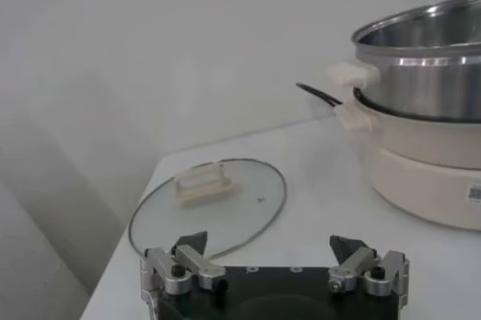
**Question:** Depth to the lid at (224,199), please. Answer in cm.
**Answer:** Maybe 51.8 centimetres.

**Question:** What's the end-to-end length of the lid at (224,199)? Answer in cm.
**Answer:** I'd say 26.9 centimetres.

